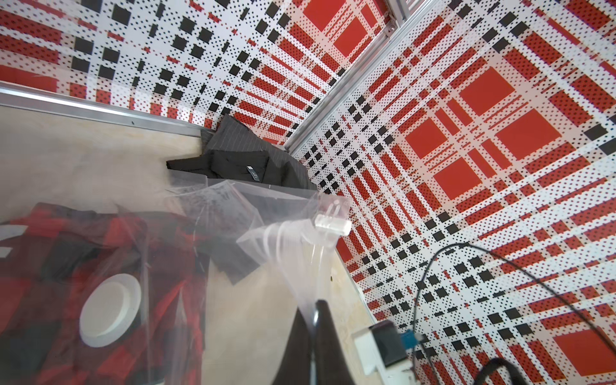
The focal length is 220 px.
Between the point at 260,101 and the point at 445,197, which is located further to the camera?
the point at 260,101

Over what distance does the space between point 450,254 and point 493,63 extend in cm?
40.1

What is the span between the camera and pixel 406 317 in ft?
1.87

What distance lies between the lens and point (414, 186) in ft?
1.81

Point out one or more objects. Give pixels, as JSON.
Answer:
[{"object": "clear slider clip", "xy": [331, 217]}]

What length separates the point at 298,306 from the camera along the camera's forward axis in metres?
0.09

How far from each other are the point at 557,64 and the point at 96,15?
76.9 centimetres

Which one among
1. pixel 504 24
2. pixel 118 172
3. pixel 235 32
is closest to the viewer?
pixel 118 172

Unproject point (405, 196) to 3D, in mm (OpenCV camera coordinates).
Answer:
(249, 17, 564)

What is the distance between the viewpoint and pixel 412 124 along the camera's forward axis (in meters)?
0.55

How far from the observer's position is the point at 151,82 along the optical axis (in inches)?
16.05

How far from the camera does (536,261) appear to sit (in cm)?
42.7

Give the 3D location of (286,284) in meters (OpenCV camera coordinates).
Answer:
(-0.012, 0.043, 0.106)

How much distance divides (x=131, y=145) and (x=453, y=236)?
2.204 ft

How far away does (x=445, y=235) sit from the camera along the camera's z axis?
20.27 inches

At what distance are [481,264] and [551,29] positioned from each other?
44.9 cm

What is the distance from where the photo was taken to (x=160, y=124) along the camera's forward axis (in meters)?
0.43

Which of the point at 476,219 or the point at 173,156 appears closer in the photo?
the point at 173,156
